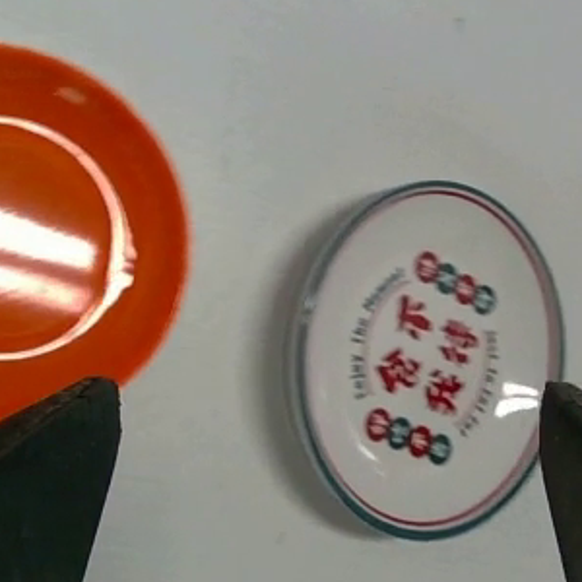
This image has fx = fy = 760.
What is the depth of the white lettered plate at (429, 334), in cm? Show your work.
Real size ~ 19.6 cm
Opposite edges: (376, 527), (474, 188)
Size in the image = sqrt((474 - 376)**2 + (527 - 188)**2) = 353 px
Distance = focal length * real size / size in the image = 760 * 19.6 / 353 = 42.2 cm
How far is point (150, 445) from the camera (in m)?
0.361
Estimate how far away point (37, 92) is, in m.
0.313
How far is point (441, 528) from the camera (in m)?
0.426
